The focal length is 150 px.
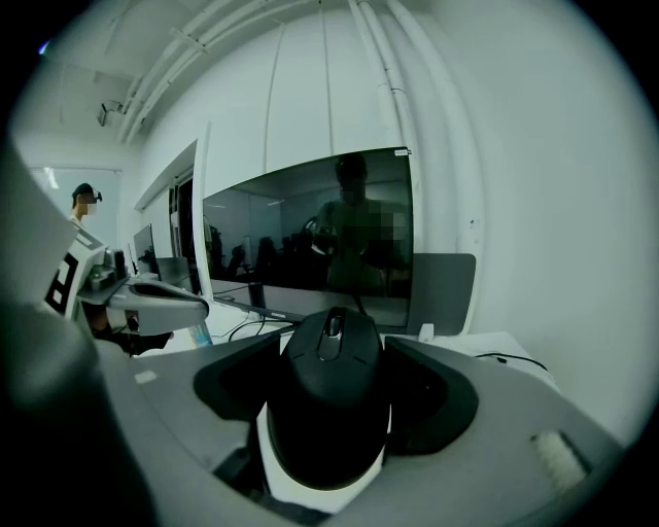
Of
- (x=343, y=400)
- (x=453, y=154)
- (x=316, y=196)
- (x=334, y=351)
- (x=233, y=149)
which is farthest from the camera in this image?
(x=233, y=149)

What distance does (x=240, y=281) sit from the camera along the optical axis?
1.358 ft

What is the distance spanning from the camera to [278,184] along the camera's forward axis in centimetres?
32.2

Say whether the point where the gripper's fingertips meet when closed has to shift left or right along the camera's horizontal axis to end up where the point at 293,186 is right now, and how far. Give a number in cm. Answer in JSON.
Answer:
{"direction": "left", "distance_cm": 7.6}

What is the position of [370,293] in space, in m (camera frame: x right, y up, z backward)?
(0.074, -0.063, -0.298)

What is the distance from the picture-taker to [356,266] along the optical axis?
29.6 cm

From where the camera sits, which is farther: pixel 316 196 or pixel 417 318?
pixel 417 318

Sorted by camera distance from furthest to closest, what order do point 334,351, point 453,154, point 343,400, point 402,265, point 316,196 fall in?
1. point 453,154
2. point 316,196
3. point 402,265
4. point 334,351
5. point 343,400

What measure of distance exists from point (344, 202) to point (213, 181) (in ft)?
2.824

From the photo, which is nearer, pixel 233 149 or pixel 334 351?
pixel 334 351

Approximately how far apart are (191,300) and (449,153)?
682 mm

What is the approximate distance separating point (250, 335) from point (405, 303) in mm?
469

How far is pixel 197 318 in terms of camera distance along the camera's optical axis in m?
0.128

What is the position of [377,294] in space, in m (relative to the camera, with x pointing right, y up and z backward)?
(0.088, -0.065, -0.293)

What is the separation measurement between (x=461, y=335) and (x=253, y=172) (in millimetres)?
1004

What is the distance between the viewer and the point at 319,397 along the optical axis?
69mm

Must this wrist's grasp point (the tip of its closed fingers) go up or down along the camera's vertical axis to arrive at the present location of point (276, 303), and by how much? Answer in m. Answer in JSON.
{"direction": "down", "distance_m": 0.054}

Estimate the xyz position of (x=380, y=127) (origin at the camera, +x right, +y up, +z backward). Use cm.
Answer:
(16.8, 47.1, -43.0)

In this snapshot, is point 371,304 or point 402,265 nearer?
point 402,265

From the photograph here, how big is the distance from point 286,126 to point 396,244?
0.677m

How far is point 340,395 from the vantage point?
7.0 centimetres

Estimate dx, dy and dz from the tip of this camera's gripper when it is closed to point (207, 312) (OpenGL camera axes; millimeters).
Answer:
(-131, -3, -33)

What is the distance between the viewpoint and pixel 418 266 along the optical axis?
36.0 cm

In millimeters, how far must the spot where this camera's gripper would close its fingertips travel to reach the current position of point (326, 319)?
11

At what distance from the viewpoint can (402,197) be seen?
248 millimetres

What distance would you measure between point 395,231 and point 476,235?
0.923 feet

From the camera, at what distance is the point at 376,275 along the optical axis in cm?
28.8
